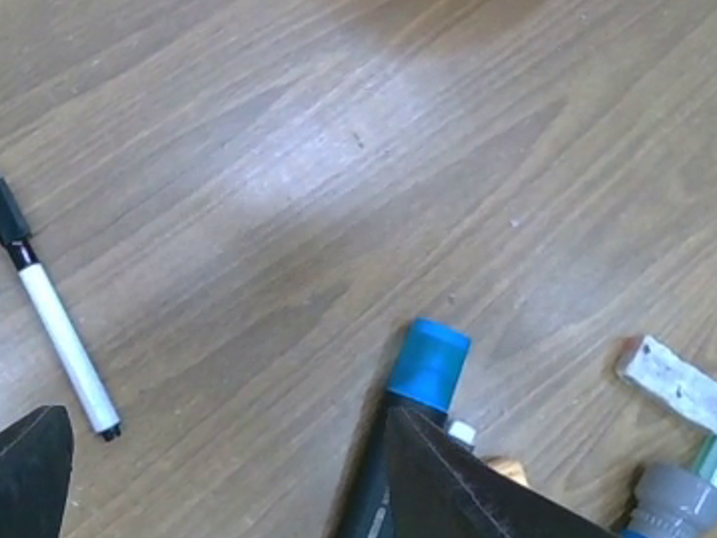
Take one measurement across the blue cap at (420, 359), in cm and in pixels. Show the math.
True size ≈ 2.5 cm
Edges: (400, 352), (458, 374)
Apparent size = sqrt((458 - 400)^2 + (374 - 352)^2) = 62 px
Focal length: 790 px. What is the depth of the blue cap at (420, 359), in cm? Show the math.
Depth = focal length * true size / apparent size = 790 * 2.5 / 62 = 31.9 cm
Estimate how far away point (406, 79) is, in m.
0.34
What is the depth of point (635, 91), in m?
0.36
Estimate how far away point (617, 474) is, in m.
0.35
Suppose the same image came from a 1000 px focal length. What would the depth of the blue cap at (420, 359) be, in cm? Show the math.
Depth = focal length * true size / apparent size = 1000 * 2.5 / 62 = 40.3 cm
